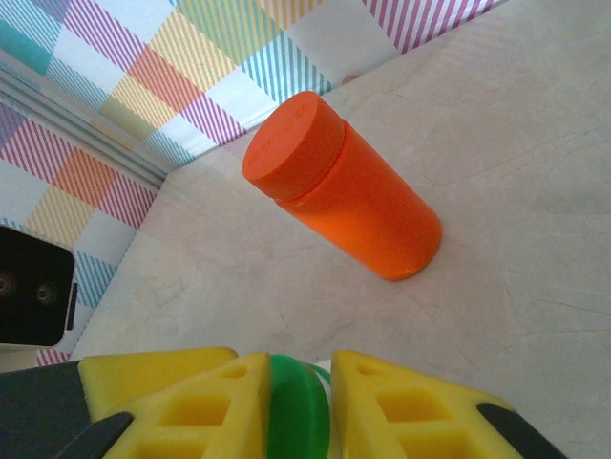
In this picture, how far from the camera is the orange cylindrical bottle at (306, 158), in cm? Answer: 15.6 centimeters
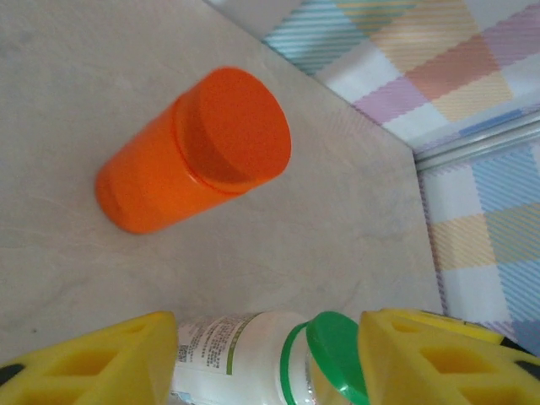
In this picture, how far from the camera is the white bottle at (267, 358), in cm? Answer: 14.1 centimeters
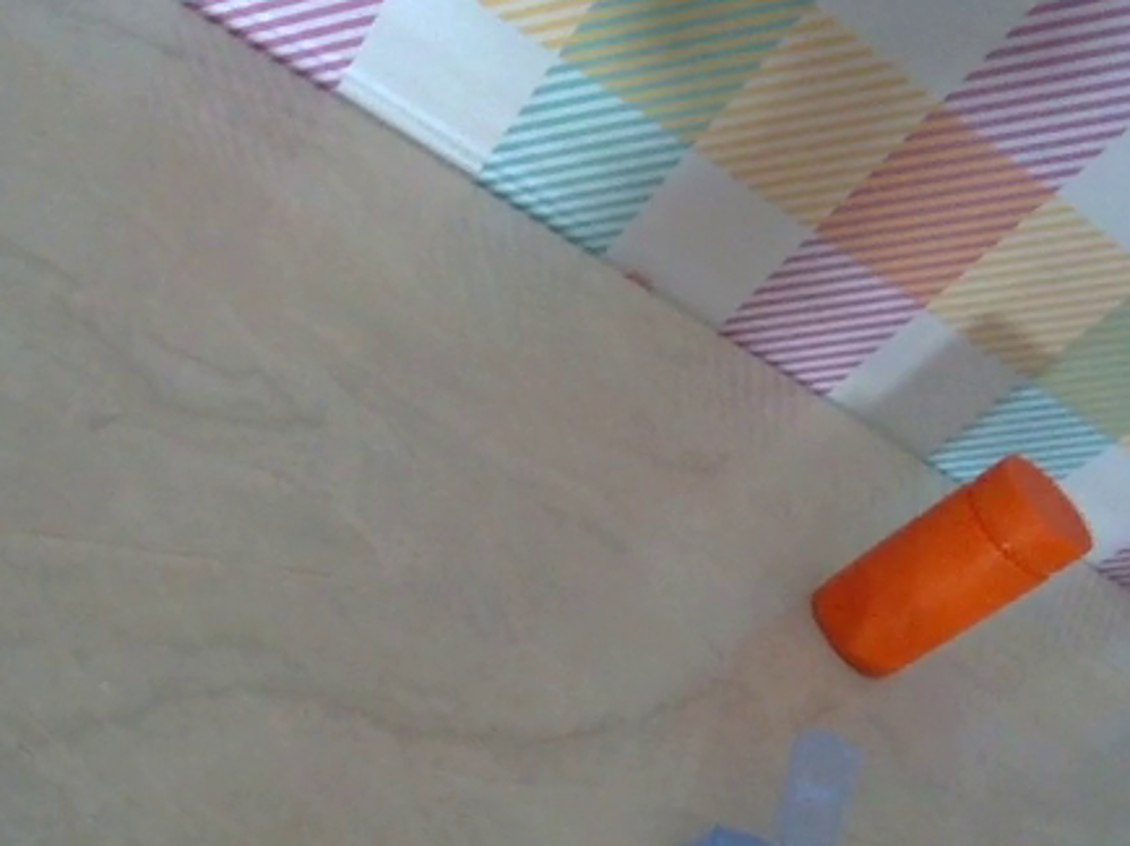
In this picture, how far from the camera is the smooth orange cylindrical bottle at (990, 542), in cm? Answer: 41.9 centimeters
